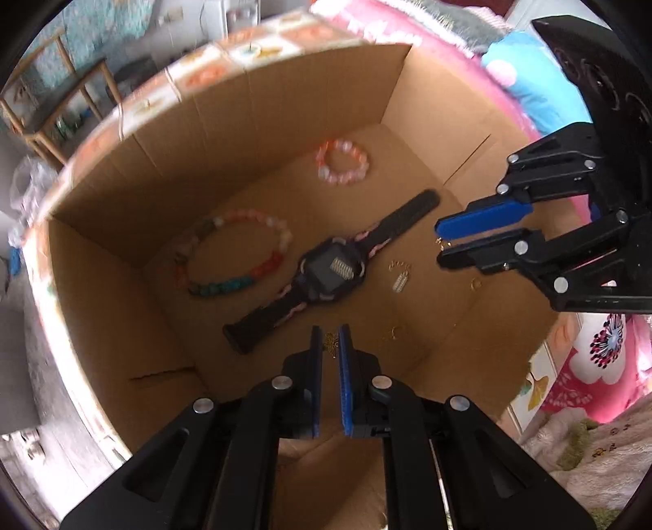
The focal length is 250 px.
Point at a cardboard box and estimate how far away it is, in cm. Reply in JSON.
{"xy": [223, 131], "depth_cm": 13.1}
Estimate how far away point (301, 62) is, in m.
0.117
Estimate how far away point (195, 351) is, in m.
0.163
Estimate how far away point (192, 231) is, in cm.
18.1
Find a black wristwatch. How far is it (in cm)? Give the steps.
Position in the image: (329, 271)
Opposite edges: (318, 245), (349, 292)
Size in pixels = sqrt((349 - 318)**2 + (292 - 245)**2) = 56 px
Real size ~ 3.9 cm
Depth = focal length * real size / size in pixels = 250 * 3.9 / 56 = 17.4 cm
